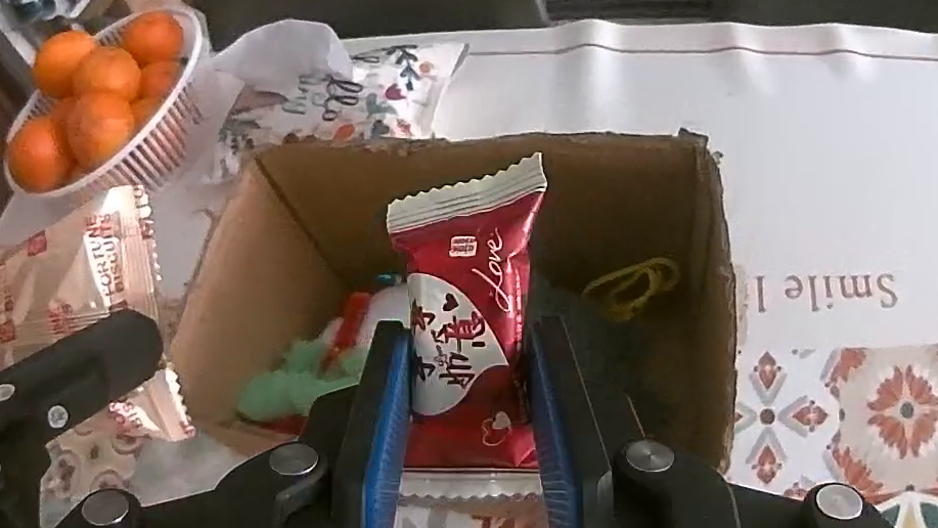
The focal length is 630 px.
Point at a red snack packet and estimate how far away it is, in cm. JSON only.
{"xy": [464, 238], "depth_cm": 11.5}
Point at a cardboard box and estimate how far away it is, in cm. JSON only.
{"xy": [300, 234], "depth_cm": 37.2}
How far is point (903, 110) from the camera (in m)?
0.415
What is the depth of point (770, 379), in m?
0.330
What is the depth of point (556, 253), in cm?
34.4
